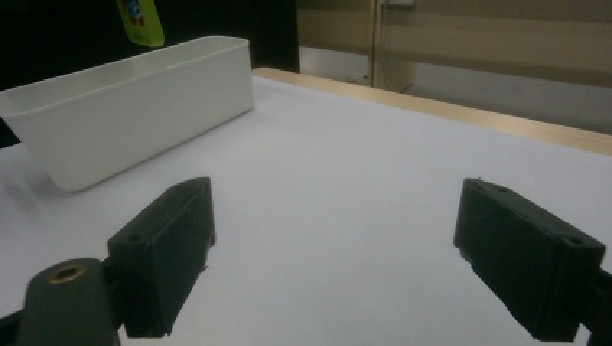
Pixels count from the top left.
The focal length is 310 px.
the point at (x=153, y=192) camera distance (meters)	0.319
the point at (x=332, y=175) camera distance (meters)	0.320
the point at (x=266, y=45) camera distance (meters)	1.346
